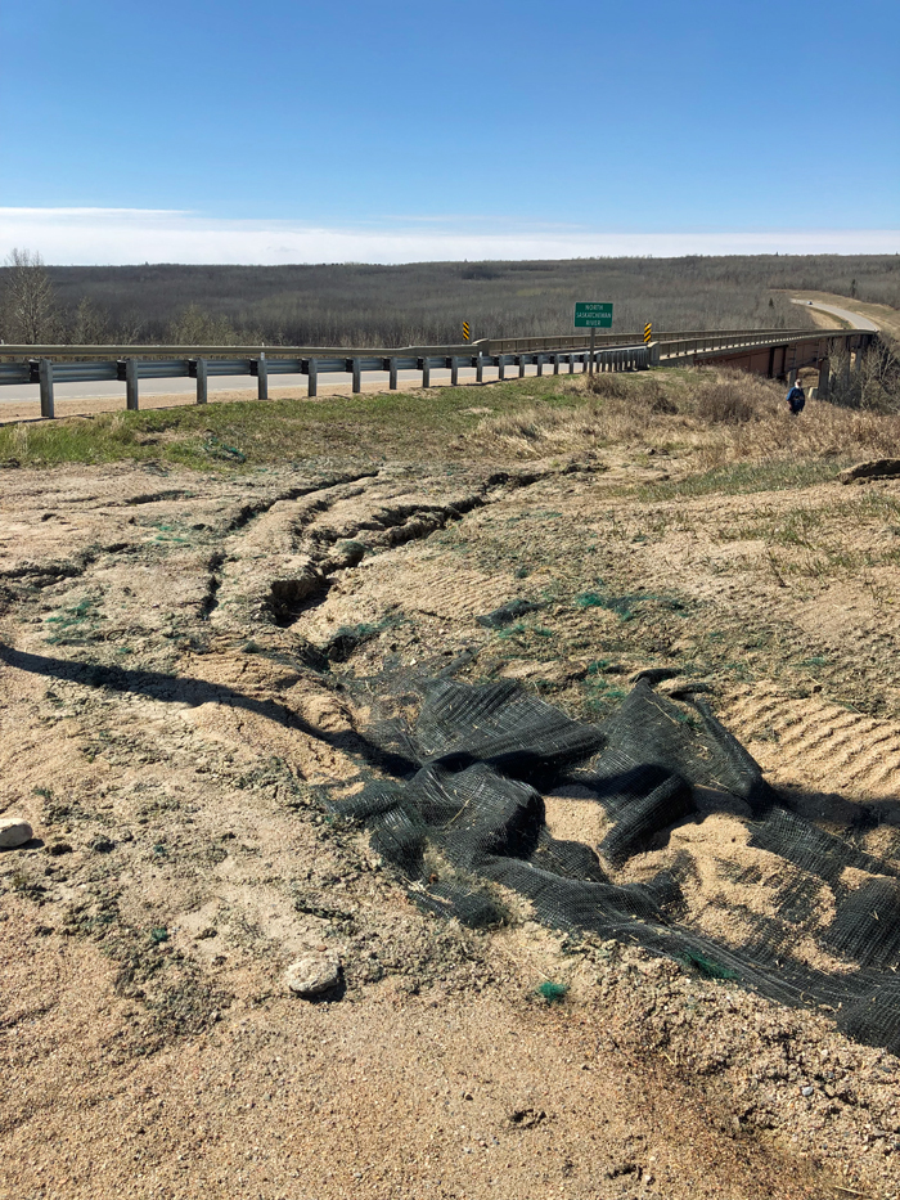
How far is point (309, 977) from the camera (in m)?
3.713
